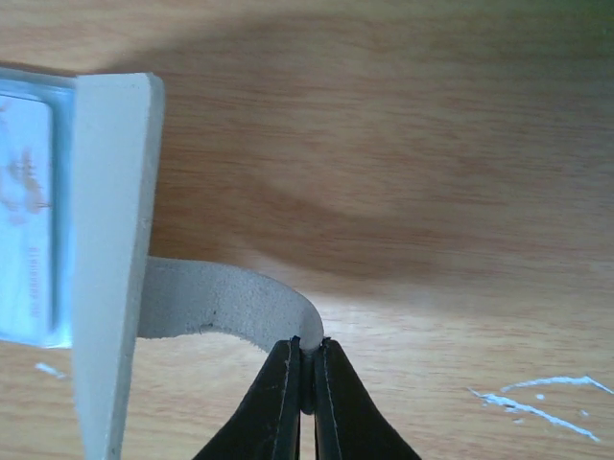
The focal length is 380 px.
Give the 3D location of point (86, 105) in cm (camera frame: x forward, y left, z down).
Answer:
(12.1, 7.0, -3.9)

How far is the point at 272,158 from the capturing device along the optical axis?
5.07 inches

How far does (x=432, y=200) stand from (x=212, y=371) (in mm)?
105

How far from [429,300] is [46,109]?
0.471ft

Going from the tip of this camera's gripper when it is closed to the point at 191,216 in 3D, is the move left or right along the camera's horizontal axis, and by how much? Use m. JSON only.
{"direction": "left", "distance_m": 0.041}

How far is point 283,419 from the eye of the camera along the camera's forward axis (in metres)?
0.062

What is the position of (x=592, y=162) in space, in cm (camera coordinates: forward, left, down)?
(11.8, -9.1, -2.0)

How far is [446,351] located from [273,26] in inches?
4.98

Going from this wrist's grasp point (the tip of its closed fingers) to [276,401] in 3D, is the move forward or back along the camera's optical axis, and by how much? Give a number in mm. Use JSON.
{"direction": "back", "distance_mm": 31}

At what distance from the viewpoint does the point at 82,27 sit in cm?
12.7

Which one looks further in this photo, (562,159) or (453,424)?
(453,424)

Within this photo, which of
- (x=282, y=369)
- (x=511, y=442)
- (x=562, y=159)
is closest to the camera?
(x=282, y=369)

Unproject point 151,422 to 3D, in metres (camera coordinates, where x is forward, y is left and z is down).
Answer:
(0.157, 0.064, 0.082)

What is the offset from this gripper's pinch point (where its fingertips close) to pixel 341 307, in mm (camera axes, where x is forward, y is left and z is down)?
(42, -13, -5)

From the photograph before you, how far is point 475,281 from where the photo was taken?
0.130 meters

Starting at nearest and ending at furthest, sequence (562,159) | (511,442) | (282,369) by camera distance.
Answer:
(282,369) < (562,159) < (511,442)

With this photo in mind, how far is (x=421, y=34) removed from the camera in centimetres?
11.6

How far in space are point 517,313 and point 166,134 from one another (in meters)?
0.138

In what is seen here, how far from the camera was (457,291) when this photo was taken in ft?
0.430

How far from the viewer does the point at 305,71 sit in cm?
12.2

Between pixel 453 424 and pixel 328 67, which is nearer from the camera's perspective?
pixel 328 67

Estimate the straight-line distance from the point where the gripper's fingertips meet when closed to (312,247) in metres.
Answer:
0.047

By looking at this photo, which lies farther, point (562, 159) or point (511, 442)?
point (511, 442)

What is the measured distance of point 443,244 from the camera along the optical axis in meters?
0.128

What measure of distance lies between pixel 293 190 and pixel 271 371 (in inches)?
2.72

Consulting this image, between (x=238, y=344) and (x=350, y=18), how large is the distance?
0.396ft

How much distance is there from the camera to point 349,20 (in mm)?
117
